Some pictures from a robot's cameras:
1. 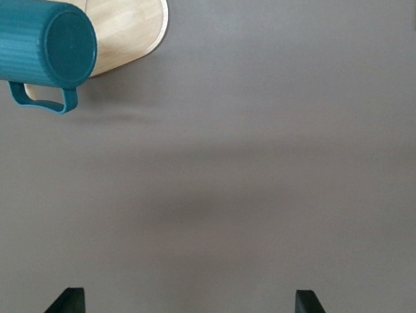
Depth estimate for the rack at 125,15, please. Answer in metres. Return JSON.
{"answer_m": 0.55}

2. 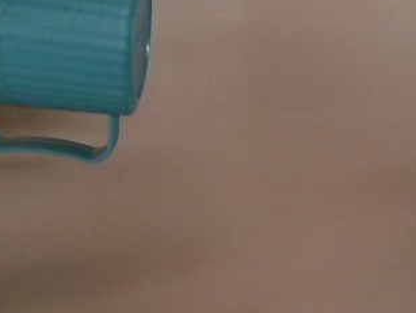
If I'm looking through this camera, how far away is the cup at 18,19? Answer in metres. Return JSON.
{"answer_m": 0.24}

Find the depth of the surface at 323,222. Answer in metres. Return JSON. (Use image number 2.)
{"answer_m": 0.63}

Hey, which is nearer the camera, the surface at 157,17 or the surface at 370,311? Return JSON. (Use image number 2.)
{"answer": "surface at 157,17"}

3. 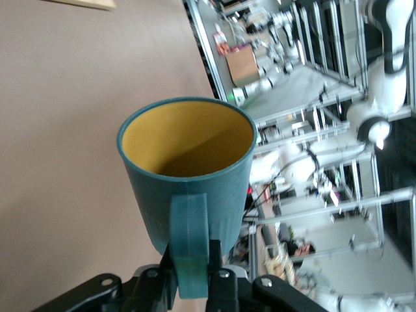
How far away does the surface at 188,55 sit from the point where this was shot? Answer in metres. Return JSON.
{"answer_m": 1.28}

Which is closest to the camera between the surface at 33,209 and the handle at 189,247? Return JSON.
{"answer": "handle at 189,247"}

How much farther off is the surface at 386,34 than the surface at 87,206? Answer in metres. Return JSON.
{"answer_m": 0.32}

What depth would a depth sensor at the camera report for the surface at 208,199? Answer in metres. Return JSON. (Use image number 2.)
{"answer_m": 0.57}

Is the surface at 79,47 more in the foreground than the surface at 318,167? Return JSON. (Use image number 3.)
{"answer": true}

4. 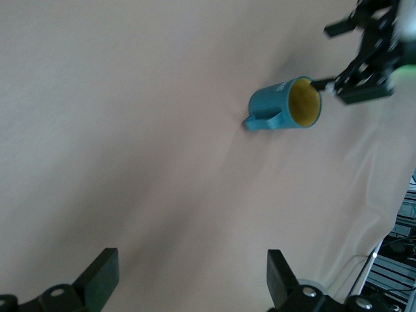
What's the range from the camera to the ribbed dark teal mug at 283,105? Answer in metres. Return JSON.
{"answer_m": 0.38}

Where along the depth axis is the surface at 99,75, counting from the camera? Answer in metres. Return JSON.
{"answer_m": 0.33}

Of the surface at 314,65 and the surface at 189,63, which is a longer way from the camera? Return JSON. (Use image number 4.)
{"answer": "surface at 314,65"}

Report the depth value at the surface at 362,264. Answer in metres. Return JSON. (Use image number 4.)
{"answer_m": 0.67}

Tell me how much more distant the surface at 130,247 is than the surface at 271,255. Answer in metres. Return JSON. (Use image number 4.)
{"answer_m": 0.22}

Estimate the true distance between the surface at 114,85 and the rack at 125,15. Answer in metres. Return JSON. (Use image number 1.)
{"answer_m": 0.11}

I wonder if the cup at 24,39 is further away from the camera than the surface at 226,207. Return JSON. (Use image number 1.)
{"answer": false}

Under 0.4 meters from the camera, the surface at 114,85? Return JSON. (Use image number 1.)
{"answer": false}

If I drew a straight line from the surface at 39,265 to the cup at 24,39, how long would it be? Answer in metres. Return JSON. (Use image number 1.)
{"answer_m": 0.49}

